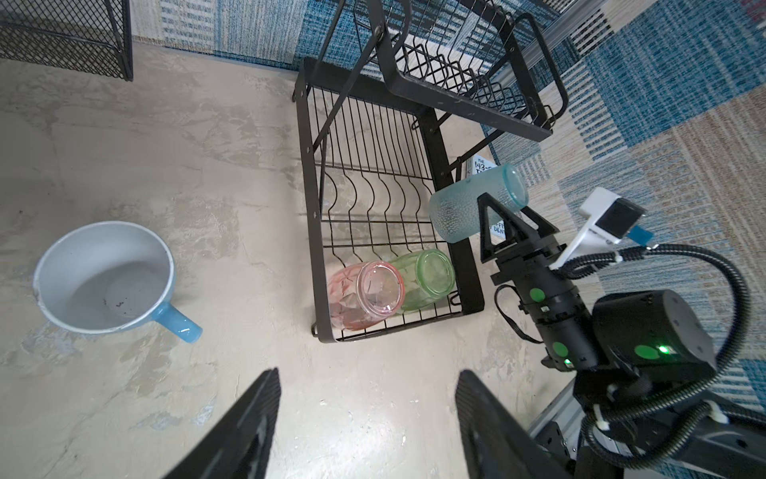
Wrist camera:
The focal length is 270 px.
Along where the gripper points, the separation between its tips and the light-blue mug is 17.2 centimeters.
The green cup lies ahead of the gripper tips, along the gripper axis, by 23.0 centimeters.
